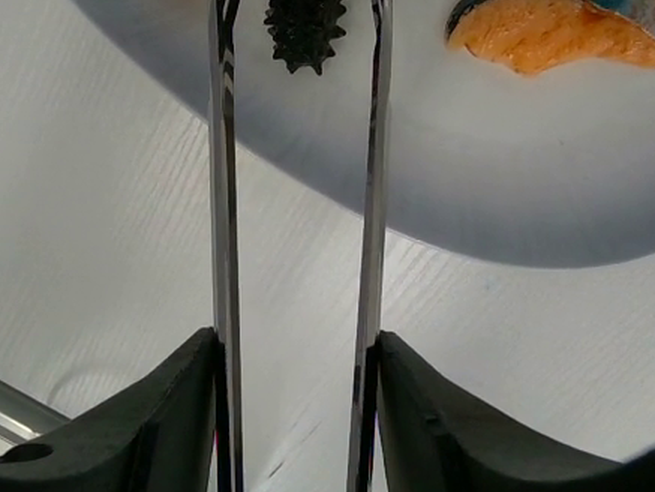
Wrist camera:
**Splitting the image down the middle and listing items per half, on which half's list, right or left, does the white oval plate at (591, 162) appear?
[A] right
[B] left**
[A] right

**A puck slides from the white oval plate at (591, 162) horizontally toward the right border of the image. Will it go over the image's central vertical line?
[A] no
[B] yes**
[A] no

